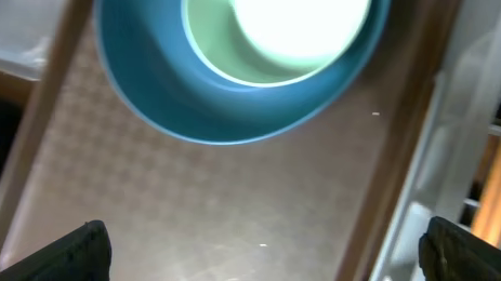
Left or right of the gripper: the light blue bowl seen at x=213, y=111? left
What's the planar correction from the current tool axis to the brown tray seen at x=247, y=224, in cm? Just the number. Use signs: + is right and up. (-1.0, -10.4)
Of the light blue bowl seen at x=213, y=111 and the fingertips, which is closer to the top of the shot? the light blue bowl seen at x=213, y=111
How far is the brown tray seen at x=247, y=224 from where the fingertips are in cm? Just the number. 16.7
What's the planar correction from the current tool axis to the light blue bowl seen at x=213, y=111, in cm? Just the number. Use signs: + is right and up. (-3.5, -3.1)
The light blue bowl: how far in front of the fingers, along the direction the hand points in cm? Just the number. 16.9
